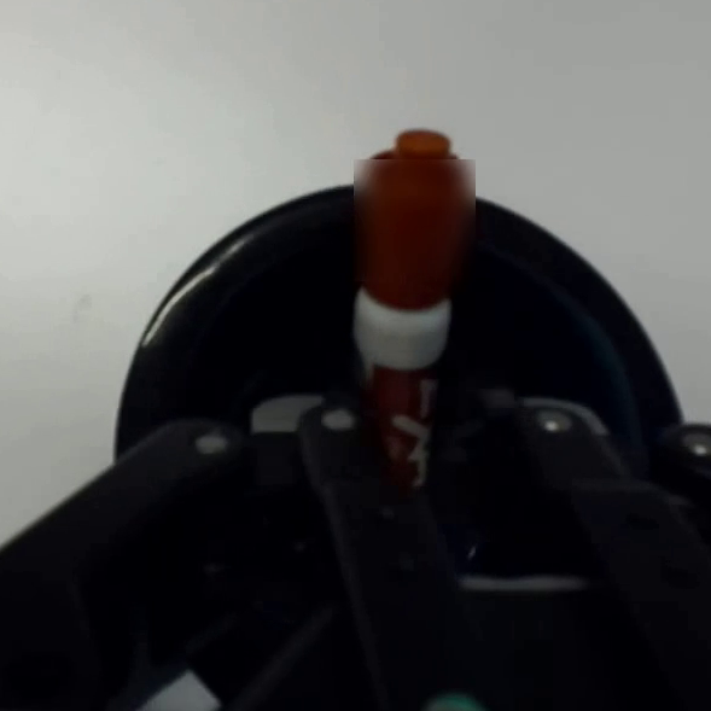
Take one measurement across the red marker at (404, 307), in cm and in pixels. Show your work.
True size ≈ 1.7 cm
Endpoints: (354, 307), (452, 307)
Size in pixels = 452 − 354 = 98 px
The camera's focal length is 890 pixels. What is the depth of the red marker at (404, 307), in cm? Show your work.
Distance from the camera = focal length × true size ÷ size in pixels = 890 × 1.7 ÷ 98 = 15.4 cm
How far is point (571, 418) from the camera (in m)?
0.13
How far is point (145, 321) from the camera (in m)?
0.26
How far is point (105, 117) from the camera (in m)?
0.28
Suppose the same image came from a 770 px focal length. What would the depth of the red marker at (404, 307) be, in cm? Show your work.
Distance from the camera = focal length × true size ÷ size in pixels = 770 × 1.7 ÷ 98 = 13.4 cm
